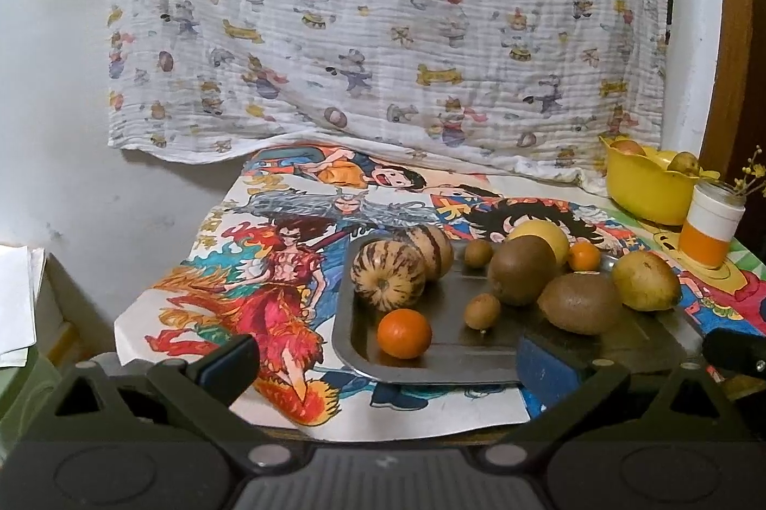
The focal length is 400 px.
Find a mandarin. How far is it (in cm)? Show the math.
Location: (405, 334)
Edge pixels: (376, 334), (432, 334)
Size in the image = 432 - 376 = 56 px
True size ≈ 3.5 cm
Depth = focal length · true size / size in the image = 400 · 3.5 / 56 = 25.0 cm
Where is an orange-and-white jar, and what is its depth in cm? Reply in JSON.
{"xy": [713, 228], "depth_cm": 39.6}
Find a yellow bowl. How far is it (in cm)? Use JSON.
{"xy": [648, 190], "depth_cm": 49.9}
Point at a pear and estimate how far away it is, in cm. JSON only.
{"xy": [646, 280], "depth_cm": 29.6}
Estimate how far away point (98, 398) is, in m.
0.066
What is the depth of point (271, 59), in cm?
55.1
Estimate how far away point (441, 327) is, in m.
0.284
